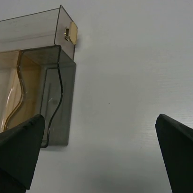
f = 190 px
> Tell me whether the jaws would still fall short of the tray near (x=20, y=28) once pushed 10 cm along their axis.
Yes.
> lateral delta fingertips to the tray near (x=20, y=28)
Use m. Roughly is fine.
0.17 m to the left.
